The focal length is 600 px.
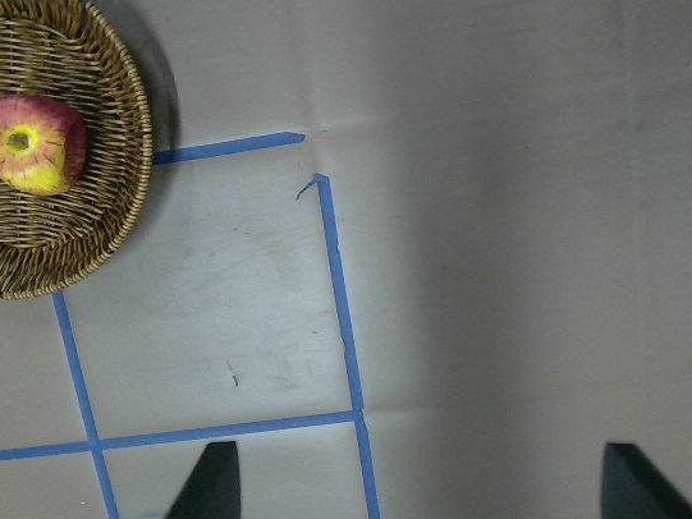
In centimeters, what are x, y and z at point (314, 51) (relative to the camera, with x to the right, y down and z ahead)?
(-2.3, -15.3, 44.1)

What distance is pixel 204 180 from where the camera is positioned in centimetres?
46.9

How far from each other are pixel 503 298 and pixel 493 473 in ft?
0.496

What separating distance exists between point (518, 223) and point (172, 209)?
0.889 feet

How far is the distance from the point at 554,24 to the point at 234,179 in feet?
0.858

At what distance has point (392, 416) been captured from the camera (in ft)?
1.617

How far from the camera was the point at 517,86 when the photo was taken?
0.436 m

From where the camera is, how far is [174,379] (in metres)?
0.503

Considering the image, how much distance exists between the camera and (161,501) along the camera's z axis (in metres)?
0.528

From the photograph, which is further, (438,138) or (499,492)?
(499,492)

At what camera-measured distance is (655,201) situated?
0.450 metres

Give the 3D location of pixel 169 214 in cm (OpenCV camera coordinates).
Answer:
(-13.9, -3.6, 47.6)

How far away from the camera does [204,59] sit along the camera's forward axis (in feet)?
1.472

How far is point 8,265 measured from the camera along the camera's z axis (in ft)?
1.564

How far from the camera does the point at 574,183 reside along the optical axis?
450 millimetres

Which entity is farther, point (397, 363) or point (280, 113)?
point (397, 363)

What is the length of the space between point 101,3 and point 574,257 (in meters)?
0.405

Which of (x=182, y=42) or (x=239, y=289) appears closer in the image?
(x=182, y=42)

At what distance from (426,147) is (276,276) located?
15.5 cm

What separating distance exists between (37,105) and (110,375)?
0.727 feet

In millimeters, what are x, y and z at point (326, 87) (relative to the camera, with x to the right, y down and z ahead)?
(-14, -128, 446)
